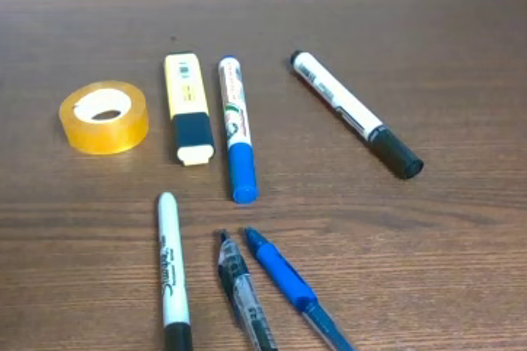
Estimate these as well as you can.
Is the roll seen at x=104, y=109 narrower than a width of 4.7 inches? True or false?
True.
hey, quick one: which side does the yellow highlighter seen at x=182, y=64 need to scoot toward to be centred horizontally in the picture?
Right.
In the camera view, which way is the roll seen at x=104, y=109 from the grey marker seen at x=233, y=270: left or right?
Left.
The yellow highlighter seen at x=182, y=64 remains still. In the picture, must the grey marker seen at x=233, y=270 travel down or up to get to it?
Up.
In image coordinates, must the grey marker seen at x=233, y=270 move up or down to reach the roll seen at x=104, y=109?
Up.
